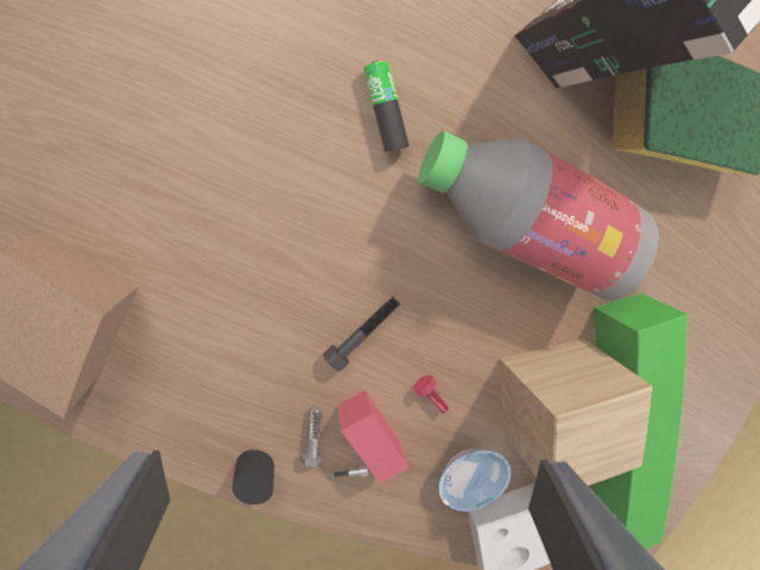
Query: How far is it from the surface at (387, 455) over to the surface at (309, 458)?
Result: 2.1 inches
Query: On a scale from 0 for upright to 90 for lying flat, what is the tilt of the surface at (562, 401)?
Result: 0°
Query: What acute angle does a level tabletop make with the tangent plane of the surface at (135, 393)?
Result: 0°
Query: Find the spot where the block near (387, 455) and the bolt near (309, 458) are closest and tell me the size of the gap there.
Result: 0.4 inches
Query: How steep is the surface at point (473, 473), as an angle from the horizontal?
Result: 0°
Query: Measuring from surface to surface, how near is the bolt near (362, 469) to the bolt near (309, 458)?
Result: 0.5 inches
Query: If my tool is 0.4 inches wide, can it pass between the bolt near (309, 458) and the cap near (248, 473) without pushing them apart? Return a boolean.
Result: True
